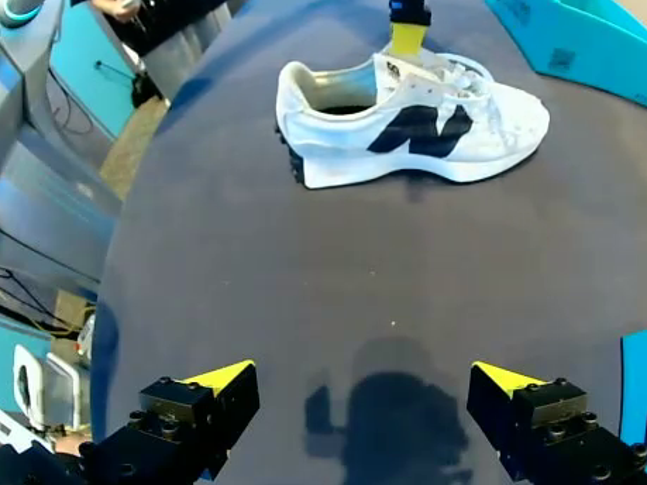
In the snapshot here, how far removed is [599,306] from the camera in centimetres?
19.2

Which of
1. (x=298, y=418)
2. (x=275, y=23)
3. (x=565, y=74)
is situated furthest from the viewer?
(x=275, y=23)

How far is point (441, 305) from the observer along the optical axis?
236 millimetres

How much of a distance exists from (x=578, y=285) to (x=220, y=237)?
0.378 meters

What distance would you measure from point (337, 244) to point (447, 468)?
22.9 centimetres

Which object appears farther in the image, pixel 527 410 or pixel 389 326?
pixel 389 326

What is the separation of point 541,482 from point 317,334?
0.729 feet

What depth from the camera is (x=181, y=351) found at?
0.897 ft

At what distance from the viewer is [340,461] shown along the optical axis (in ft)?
0.663

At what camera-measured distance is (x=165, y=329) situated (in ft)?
0.944

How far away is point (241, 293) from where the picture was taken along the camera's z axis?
0.283m

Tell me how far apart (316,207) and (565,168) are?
29.7 cm

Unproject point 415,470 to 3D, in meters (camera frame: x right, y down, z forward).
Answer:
(0.070, 0.189, 0.185)

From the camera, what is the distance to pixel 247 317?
10.71 inches

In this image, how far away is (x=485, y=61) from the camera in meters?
0.353

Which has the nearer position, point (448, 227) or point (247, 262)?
point (448, 227)

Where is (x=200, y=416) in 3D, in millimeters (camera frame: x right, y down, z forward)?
(-36, 47, 68)

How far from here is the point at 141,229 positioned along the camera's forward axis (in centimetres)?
35.5

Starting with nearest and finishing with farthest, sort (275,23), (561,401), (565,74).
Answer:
(561,401), (565,74), (275,23)

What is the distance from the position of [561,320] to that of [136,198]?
55.4 centimetres

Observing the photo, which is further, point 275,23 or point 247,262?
point 275,23

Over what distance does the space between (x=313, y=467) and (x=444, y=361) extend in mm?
149

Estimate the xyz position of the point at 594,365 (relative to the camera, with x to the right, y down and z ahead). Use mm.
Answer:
(250, 115, 173)
